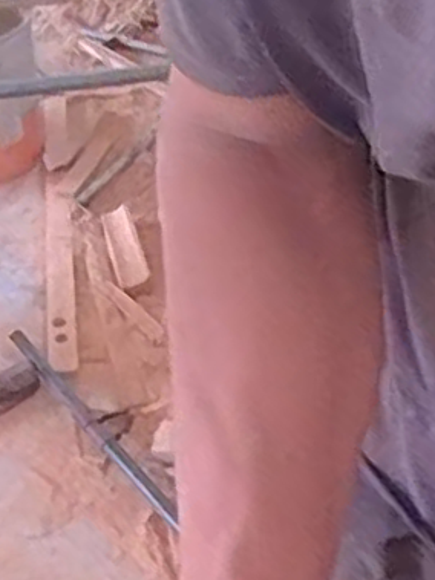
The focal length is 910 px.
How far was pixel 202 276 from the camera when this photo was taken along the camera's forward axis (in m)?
0.372

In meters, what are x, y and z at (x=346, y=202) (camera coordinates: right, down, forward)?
(0.051, -0.035, 0.374)

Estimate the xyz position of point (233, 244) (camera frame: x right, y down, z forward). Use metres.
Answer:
(0.006, -0.019, 0.374)

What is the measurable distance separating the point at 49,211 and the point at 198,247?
1673 mm

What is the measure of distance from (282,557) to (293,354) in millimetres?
75

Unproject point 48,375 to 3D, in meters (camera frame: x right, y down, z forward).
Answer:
(-0.307, 0.155, 1.637)

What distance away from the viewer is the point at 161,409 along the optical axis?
62.09 inches

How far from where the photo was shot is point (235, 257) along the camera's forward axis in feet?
1.224

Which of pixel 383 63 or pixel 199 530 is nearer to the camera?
pixel 383 63

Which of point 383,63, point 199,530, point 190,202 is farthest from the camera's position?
point 190,202

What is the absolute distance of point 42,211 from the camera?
2.017 metres

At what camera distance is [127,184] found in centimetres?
207.2

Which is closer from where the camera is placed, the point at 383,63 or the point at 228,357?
the point at 383,63

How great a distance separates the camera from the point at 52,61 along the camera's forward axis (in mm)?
2498

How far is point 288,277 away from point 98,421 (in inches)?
48.05

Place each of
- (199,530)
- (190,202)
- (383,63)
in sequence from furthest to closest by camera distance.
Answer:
(190,202) > (199,530) > (383,63)

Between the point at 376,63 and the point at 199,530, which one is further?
the point at 199,530

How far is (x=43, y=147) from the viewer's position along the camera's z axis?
224.5cm

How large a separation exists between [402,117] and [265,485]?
0.451 feet

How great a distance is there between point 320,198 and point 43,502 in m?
1.197

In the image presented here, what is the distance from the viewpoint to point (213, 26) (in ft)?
1.046

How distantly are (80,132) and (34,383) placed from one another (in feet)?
3.123

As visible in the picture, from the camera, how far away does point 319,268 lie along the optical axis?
0.371m
